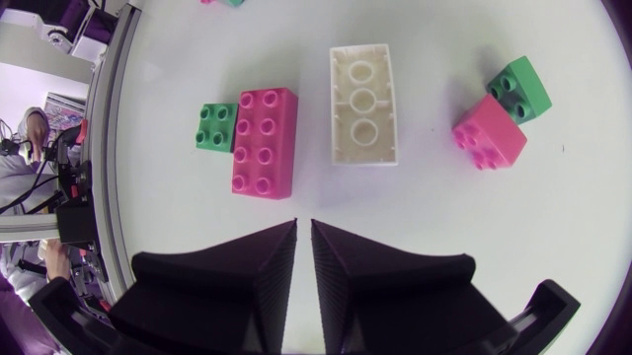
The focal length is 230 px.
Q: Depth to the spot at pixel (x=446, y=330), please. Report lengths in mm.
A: 34
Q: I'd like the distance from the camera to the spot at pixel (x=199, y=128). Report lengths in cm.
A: 13.9
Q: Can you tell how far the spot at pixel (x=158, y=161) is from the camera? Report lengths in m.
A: 0.180
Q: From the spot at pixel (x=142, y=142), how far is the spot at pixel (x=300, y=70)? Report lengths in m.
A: 0.184
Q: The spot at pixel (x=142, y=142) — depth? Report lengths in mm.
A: 192
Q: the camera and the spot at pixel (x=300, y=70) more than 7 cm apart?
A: yes
